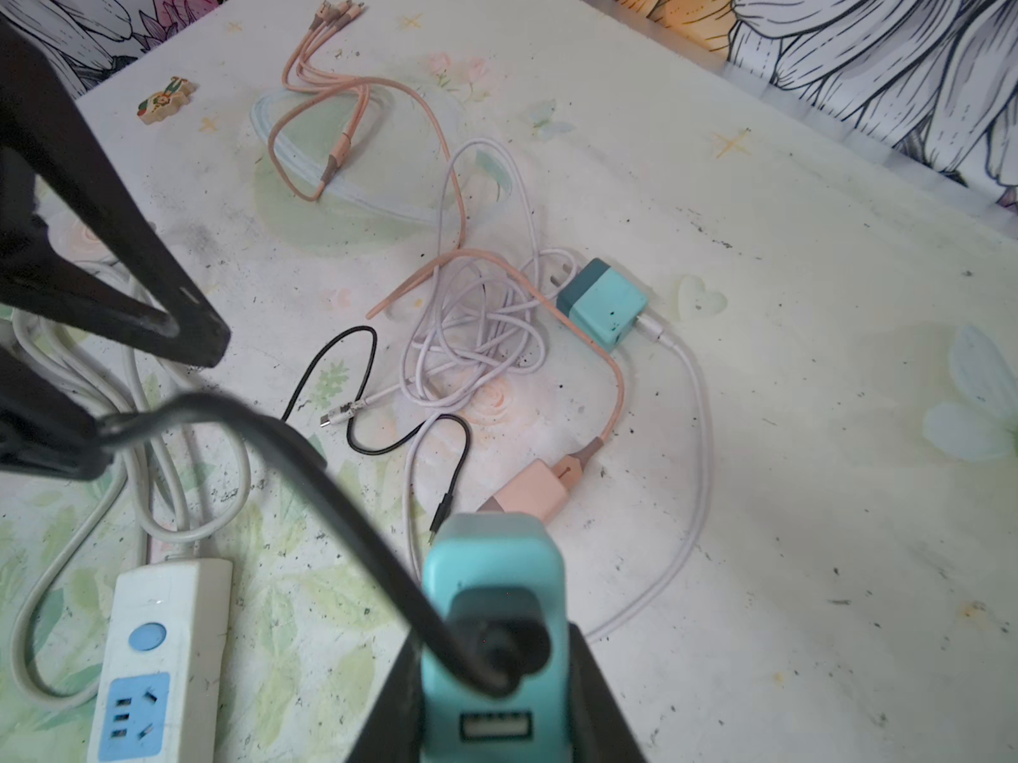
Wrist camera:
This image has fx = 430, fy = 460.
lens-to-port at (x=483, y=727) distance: 7.1 centimeters
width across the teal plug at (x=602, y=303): 4.7 centimeters
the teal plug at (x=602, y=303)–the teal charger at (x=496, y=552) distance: 22.0 centimeters
